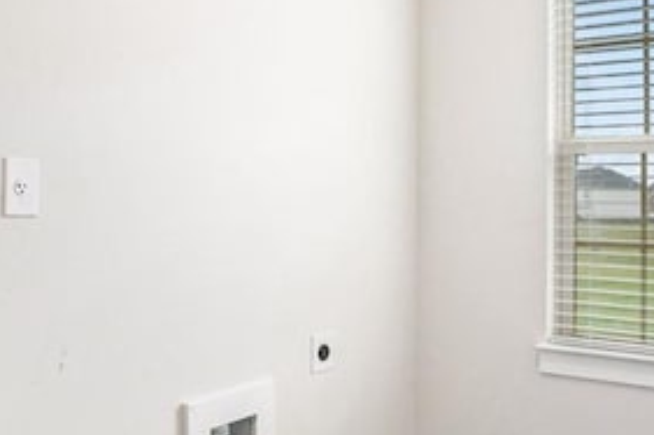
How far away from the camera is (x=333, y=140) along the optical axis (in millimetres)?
2812

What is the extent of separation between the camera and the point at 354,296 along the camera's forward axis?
295cm

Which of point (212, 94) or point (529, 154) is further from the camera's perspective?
point (529, 154)

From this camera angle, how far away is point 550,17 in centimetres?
295

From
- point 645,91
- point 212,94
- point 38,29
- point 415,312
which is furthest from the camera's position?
point 415,312

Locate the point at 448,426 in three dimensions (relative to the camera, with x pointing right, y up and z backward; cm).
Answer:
(49, -84, -324)

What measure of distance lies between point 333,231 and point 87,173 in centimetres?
107

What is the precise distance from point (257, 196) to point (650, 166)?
1389 mm

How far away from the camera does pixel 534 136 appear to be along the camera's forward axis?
2999 millimetres

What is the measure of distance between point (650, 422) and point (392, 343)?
0.97m

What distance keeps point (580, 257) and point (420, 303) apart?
0.69 metres

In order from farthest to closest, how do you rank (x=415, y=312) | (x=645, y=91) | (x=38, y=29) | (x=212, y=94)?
1. (x=415, y=312)
2. (x=645, y=91)
3. (x=212, y=94)
4. (x=38, y=29)

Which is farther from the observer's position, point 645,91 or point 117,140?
point 645,91

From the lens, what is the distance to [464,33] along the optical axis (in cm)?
316

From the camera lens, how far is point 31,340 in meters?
1.86

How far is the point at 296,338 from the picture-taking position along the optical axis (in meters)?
2.67

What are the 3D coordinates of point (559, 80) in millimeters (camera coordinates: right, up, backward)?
(877, 518, -2961)

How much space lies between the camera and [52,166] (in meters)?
1.88

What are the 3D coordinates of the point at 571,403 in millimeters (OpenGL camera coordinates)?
(897, -680, -2927)

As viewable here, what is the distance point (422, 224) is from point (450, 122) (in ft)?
1.43

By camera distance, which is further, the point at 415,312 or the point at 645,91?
the point at 415,312

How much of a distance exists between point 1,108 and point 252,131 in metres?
0.84

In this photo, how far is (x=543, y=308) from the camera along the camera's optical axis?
299cm
